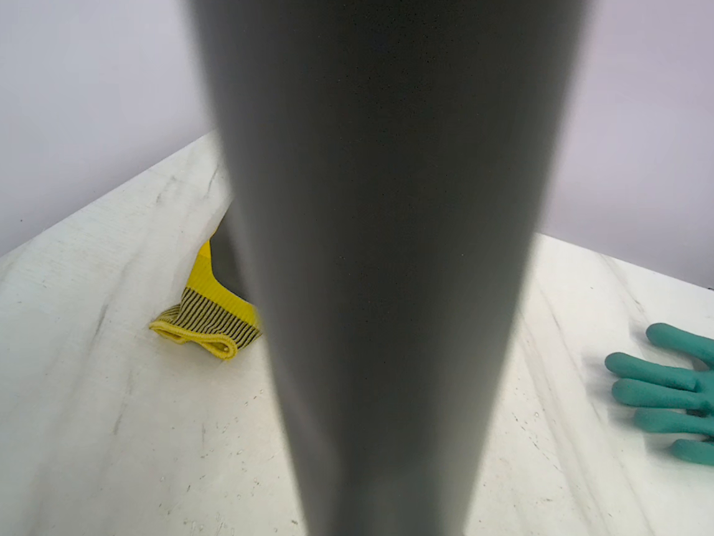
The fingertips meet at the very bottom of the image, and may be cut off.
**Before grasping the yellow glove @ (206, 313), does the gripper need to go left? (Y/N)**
Y

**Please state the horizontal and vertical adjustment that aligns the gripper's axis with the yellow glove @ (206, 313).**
0.135 meters left, then 0.066 meters down

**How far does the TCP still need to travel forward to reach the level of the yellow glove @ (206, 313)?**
0.211 meters

